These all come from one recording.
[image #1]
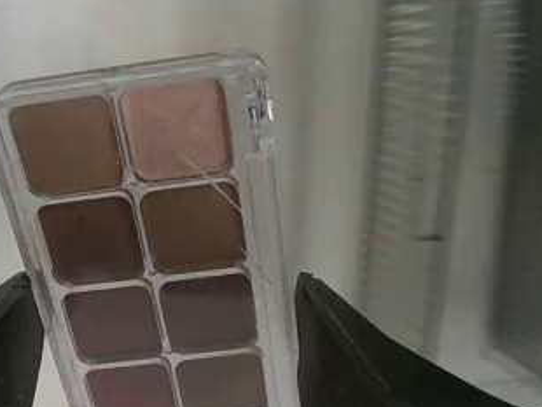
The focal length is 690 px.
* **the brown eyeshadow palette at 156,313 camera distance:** 0.14 m.
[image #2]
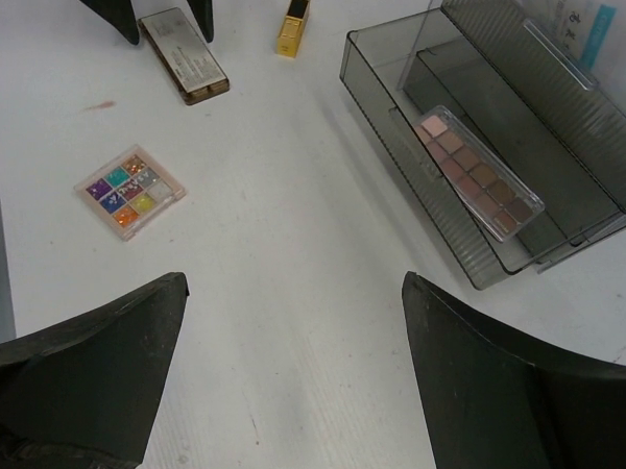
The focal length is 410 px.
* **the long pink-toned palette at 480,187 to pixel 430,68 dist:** 0.14 m.
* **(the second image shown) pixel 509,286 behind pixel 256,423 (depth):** 0.07 m.
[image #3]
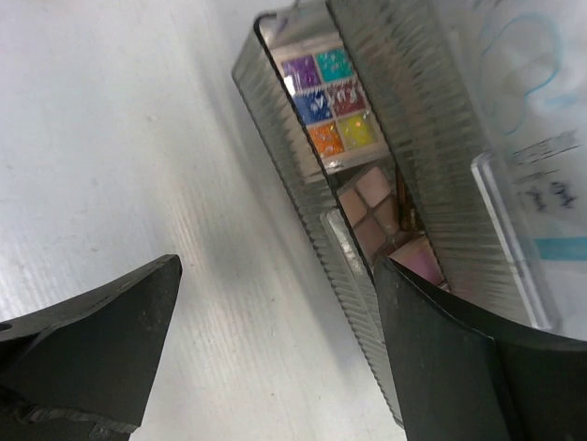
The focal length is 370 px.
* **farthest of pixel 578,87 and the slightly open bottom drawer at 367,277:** The slightly open bottom drawer at 367,277.
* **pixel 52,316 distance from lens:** 0.08 m.
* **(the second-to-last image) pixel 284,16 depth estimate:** 0.50 m.
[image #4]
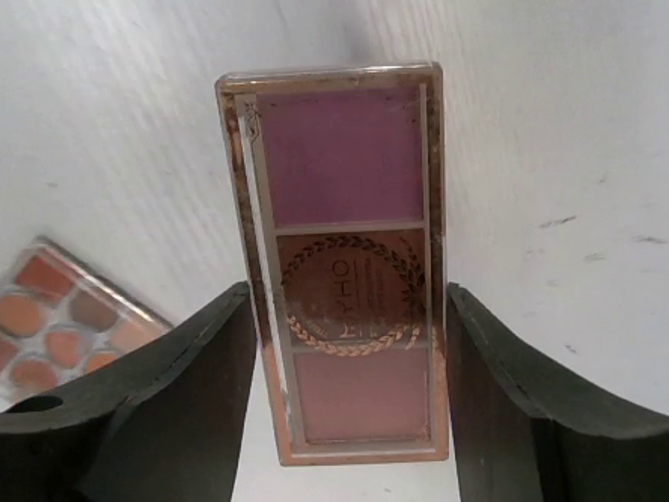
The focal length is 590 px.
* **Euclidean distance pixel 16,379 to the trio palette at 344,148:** 0.21 m.
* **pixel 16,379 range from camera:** 0.27 m.
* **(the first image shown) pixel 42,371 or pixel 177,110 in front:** Pixel 177,110.
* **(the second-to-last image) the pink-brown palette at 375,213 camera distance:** 0.21 m.
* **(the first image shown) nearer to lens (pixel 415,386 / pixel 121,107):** Pixel 415,386.
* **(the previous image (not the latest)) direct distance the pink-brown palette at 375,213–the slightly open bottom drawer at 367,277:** 0.04 m.
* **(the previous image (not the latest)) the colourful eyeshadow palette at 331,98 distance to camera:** 0.19 m.
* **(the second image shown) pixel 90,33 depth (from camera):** 0.46 m.
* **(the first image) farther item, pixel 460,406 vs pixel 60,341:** Pixel 60,341.
